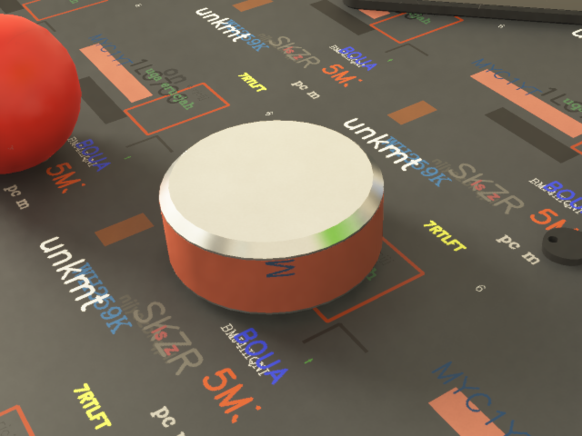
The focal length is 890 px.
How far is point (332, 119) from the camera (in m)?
0.426
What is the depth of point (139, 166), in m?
0.403
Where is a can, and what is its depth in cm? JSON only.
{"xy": [273, 216], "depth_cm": 31.4}
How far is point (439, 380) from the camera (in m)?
0.298
